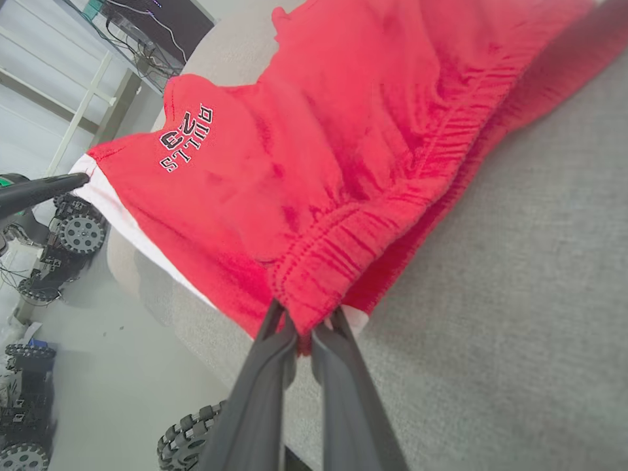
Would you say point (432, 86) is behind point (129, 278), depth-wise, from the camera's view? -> nope
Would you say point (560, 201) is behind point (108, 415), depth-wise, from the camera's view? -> nope
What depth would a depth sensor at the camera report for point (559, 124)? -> about 6.0 inches
